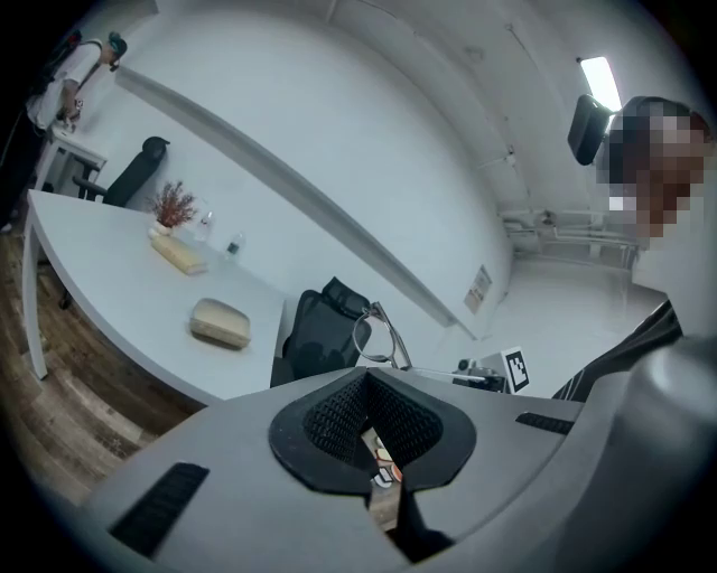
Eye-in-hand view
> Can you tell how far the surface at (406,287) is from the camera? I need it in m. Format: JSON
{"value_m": 1.57}
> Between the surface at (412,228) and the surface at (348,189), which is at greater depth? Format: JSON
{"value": "surface at (412,228)"}
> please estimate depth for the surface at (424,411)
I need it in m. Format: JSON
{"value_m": 0.06}
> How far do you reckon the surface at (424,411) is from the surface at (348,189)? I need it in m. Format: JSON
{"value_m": 1.24}
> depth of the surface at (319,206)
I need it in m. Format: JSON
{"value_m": 1.15}
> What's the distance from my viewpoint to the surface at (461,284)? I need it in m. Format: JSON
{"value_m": 1.69}
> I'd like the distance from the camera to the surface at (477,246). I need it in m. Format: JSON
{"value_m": 1.71}
